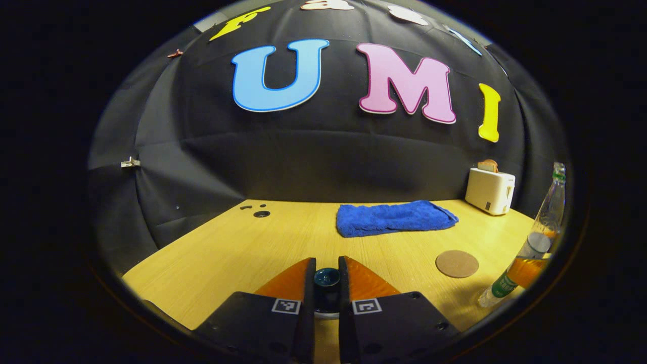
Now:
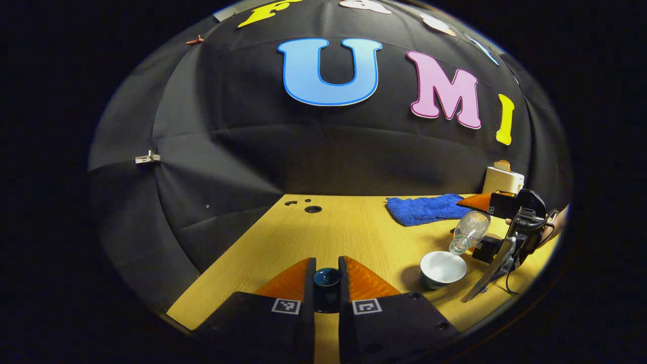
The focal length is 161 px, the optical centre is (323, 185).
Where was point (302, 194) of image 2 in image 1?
[262, 199]
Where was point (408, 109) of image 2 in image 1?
[356, 105]
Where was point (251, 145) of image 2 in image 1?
[211, 153]
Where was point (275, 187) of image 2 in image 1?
[237, 192]
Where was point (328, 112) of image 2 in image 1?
[272, 117]
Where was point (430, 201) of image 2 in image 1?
[388, 209]
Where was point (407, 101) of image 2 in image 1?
[356, 97]
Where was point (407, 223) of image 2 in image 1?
[346, 233]
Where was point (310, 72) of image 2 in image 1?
[255, 79]
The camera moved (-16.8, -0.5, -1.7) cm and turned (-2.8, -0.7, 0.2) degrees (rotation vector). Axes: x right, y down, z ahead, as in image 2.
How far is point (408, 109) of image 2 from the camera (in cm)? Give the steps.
Match in image 1: (356, 105)
Lens distortion: too large to triangulate
Depth ≈ 41.5 cm
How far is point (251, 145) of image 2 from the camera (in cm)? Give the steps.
Match in image 1: (211, 153)
Lens distortion: too large to triangulate
Depth ≈ 51.3 cm
